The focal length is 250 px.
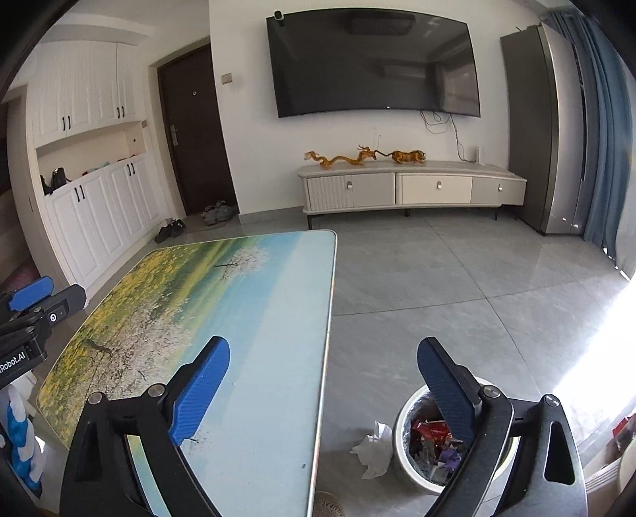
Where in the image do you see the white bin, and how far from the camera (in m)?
(402,449), 0.313 m

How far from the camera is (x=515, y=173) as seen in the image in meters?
1.520

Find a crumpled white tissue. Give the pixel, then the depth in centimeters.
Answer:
[374,449], 51.5 centimeters

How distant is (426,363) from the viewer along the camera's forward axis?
9.9 cm

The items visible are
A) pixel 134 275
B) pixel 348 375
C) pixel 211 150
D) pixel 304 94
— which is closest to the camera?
pixel 134 275

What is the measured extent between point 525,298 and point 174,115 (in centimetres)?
341.4

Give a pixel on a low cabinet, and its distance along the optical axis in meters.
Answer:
(410, 187), 1.523 meters

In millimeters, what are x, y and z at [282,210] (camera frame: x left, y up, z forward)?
(336, 498, 1942)

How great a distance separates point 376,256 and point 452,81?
1517 mm

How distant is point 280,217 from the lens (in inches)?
78.10

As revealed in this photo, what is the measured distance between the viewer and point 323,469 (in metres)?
0.485

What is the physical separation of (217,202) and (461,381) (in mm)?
2857

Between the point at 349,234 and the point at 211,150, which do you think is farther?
the point at 211,150

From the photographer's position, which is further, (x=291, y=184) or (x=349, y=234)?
(x=291, y=184)

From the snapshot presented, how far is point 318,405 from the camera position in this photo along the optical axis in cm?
22.3

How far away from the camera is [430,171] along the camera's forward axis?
145.0cm

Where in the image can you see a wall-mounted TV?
(374, 60)

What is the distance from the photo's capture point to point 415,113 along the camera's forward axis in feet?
4.825

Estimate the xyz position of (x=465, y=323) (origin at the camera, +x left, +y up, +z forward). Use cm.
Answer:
(-55.8, -20.4, 83.8)

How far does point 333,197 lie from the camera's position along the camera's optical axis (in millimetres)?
1580

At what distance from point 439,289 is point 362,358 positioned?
510 mm
